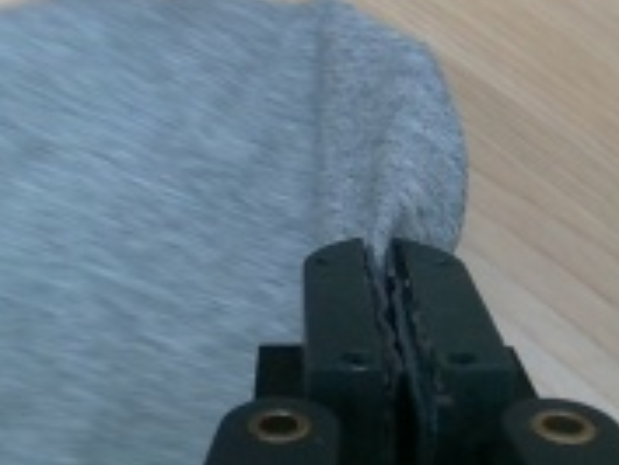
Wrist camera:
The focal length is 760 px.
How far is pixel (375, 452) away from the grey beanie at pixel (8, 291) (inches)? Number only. 4.3
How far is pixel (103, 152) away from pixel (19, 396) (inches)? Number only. 2.2
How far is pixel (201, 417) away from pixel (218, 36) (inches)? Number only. 3.5
